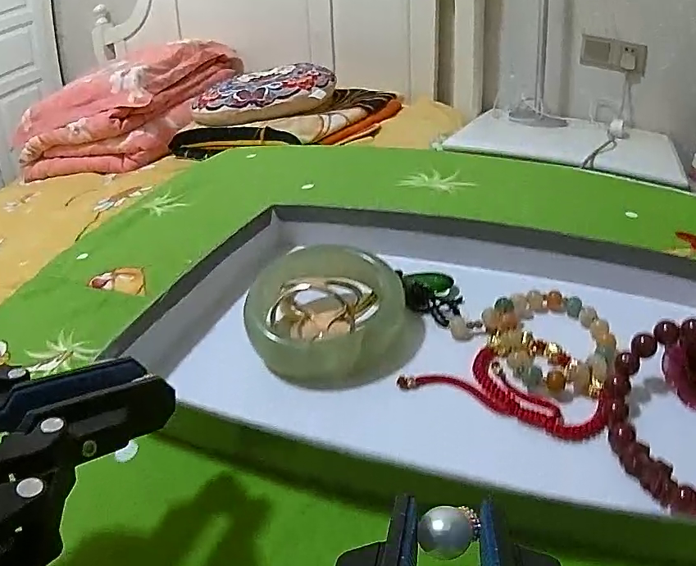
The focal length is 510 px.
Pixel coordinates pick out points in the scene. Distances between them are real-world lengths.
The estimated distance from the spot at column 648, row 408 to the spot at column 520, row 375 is 0.060 m.
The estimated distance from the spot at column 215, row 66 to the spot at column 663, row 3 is 1.320 m.
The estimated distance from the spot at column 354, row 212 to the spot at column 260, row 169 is 0.237 m.
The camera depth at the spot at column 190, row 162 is 1.255 m.
